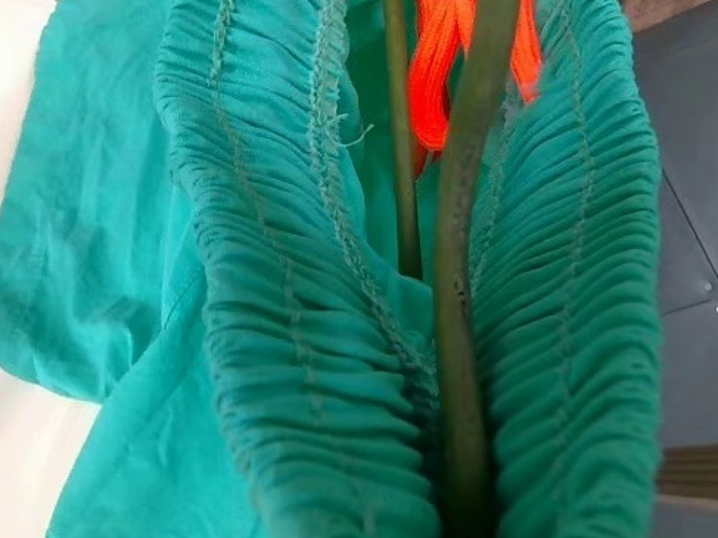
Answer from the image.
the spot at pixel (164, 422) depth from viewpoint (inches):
8
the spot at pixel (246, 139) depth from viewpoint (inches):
4
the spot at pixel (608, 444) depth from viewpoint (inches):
3
